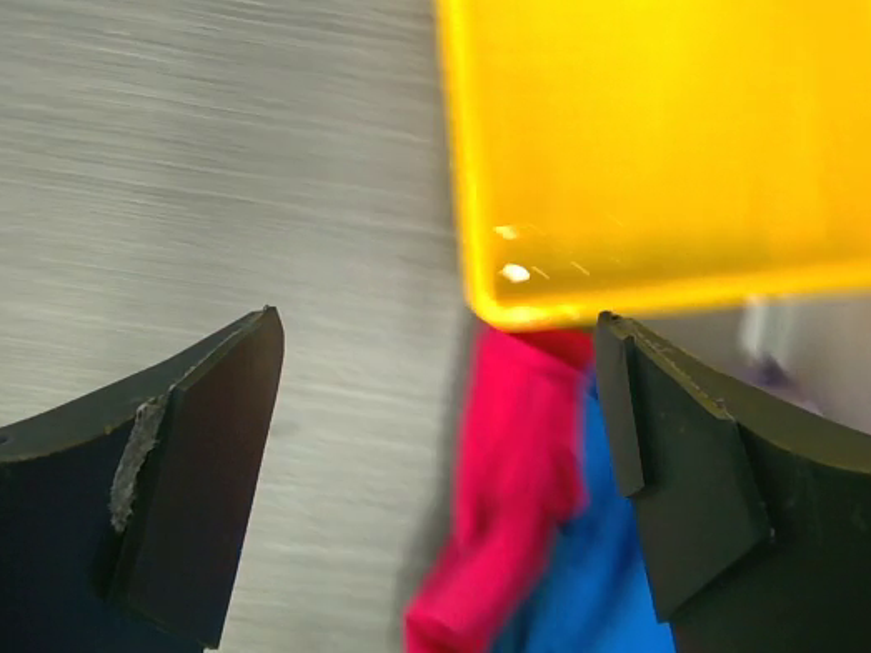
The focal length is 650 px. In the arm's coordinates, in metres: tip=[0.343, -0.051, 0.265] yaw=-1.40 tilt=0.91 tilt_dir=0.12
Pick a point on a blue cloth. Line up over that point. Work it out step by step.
Blue cloth: at (592, 603)
Going straight down, the gripper lands at: (423, 297)
Gap right in the image ≈ 0.077 m
Gap up in the image ≈ -0.137 m
Image right, in the arm's axes = (cos(yaw), sin(yaw)) = (cos(-1.40), sin(-1.40)) = (0.170, -0.985)
Image up, in the arm's axes = (-sin(yaw), cos(yaw)) = (0.985, 0.170)
Move = gap right × image right + gap up × image up = 0.077 × (0.170, -0.985) + (-0.137) × (0.985, 0.170) = (-0.122, -0.099) m
Goal = tip + move = (0.343, -0.051) + (-0.122, -0.099) = (0.221, -0.150) m
Distance to move = √((-0.122)² + (-0.099)²) = 0.157 m
Lined up before the move (within 0.02 m)? 0.157 ≥ 0.02, so no
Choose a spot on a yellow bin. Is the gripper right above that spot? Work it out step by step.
Yellow bin: at (670, 29)
Going straight down, the gripper lands at: (423, 297)
Gap right in the image ≈ 0.153 m
Gap up in the image ≈ 0.168 m
Image right, in the arm's axes = (cos(yaw), sin(yaw)) = (cos(-1.40), sin(-1.40)) = (0.170, -0.985)
Image up, in the arm's axes = (-sin(yaw), cos(yaw)) = (0.985, 0.170)
Move = gap right × image right + gap up × image up = 0.153 × (0.170, -0.985) + 0.168 × (0.985, 0.170) = (0.191, -0.122) m
Goal = tip + move = (0.343, -0.051) + (0.191, -0.122) = (0.534, -0.173) m
Distance to move = √(0.191² + (-0.122)²) = 0.227 m
Lined up (within 0.02 m)? 0.227 ≥ 0.02, so no
